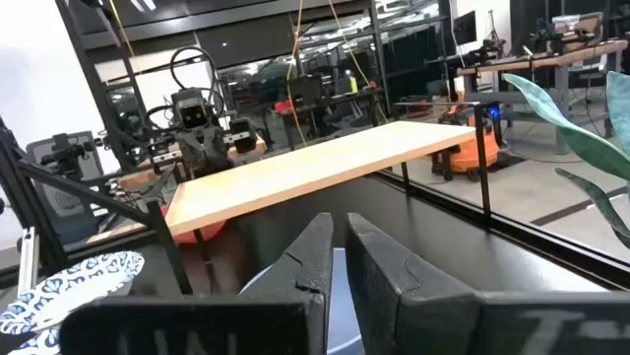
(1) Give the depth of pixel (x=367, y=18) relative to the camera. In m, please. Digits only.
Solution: 4.79
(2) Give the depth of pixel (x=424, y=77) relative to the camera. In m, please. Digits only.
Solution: 4.99
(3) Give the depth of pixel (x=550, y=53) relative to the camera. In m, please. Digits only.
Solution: 2.90
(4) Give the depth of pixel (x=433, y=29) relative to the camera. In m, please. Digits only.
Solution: 4.89
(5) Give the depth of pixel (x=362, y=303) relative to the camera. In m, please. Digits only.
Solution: 0.08
